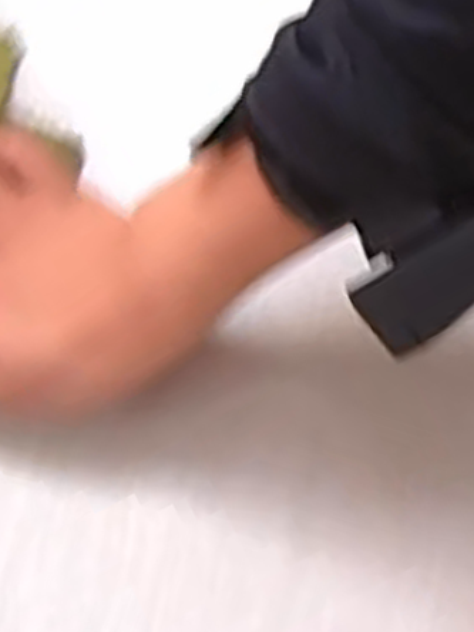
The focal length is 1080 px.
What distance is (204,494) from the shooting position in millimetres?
406

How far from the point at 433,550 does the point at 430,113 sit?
17.6cm

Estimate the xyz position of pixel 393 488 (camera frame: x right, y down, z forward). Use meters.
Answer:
(0.060, 0.066, 0.404)

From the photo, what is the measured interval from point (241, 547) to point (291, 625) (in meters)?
0.03

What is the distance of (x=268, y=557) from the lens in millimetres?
398

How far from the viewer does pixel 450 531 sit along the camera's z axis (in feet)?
1.31

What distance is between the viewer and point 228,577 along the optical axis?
0.40 meters

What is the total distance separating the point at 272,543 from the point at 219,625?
0.04 meters

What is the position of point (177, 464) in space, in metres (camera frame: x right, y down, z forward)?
(-0.023, 0.057, 0.409)

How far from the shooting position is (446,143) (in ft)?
0.98

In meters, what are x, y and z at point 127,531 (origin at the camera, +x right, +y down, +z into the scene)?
(-0.041, 0.081, 0.403)

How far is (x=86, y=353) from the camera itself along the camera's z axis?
0.38 metres

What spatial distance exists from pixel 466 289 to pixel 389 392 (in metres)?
0.09

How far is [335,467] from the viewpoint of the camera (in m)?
0.41

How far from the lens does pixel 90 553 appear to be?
402mm

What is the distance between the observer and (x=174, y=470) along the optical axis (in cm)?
40.9
